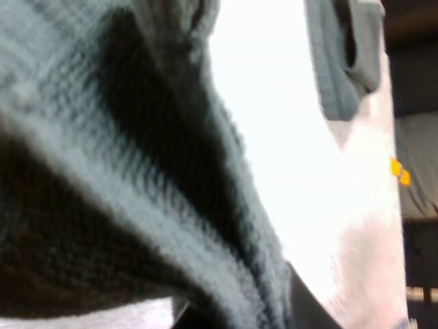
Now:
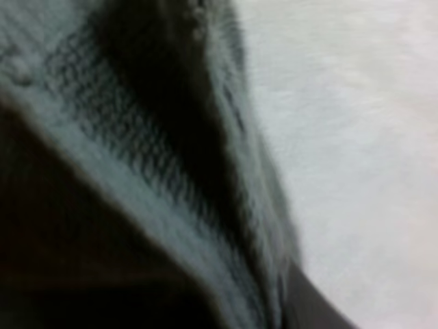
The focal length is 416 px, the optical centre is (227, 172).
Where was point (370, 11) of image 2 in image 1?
out of view
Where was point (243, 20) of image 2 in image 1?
out of view
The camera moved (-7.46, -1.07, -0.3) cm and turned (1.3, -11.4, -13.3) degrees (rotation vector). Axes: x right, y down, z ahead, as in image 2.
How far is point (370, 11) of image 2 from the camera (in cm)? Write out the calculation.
In image 1: out of view, so can't triangulate
Depth by eye ≈ 31.1 cm
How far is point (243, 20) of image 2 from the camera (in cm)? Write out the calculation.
In image 1: out of view, so can't triangulate
Depth by eye ≈ 23.0 cm
